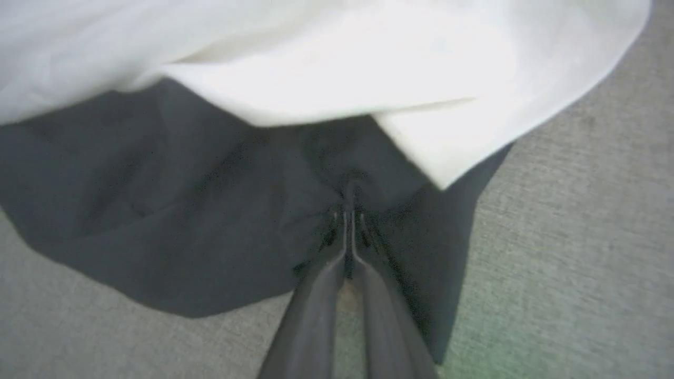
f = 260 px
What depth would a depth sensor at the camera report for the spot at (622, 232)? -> Roughly 8.3cm.
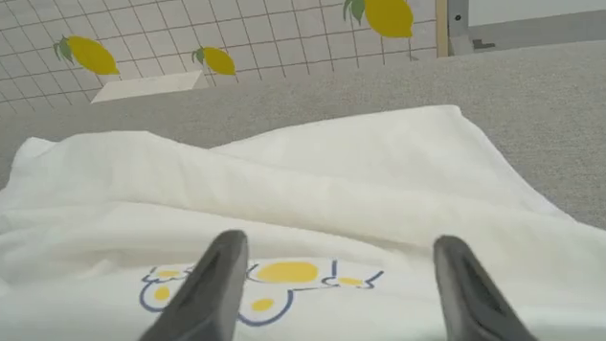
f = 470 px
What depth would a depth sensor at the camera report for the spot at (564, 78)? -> Roughly 32.1cm.
